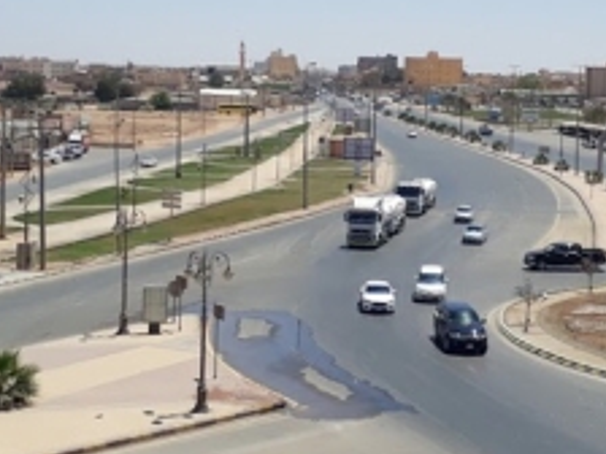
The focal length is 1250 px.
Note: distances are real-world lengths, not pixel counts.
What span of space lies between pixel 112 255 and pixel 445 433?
3295 cm

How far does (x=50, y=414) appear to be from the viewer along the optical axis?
95.0 ft

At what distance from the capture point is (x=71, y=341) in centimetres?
3790

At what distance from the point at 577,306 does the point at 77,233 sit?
31190mm

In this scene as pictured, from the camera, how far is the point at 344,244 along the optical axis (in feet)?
200

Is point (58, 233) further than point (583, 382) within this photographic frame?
Yes

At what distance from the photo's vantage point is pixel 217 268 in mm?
52717

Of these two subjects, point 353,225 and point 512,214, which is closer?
point 353,225

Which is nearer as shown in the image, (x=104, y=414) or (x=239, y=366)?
(x=104, y=414)

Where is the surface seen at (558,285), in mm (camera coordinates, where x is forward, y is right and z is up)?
(49715, 10291, -2372)

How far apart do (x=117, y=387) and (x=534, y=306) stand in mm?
17398

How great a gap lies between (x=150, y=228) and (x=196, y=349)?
32.0 metres

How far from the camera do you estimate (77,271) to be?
5326 centimetres

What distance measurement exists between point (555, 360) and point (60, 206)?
5131 centimetres

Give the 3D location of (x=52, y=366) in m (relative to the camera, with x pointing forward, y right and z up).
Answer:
(34.40, -6.55, -3.67)

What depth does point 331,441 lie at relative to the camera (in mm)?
26388

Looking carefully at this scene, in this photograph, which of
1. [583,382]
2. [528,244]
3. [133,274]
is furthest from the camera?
[528,244]

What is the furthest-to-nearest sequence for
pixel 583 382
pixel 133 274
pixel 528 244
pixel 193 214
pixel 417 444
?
pixel 193 214 → pixel 528 244 → pixel 133 274 → pixel 583 382 → pixel 417 444

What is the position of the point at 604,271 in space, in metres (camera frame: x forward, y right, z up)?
(54.27, 13.31, -2.01)

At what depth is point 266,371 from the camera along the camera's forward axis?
111 feet

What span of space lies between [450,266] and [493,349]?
60.4 feet

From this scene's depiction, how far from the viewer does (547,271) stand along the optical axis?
53535 mm

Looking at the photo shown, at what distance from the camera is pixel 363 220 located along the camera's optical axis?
59.9 meters
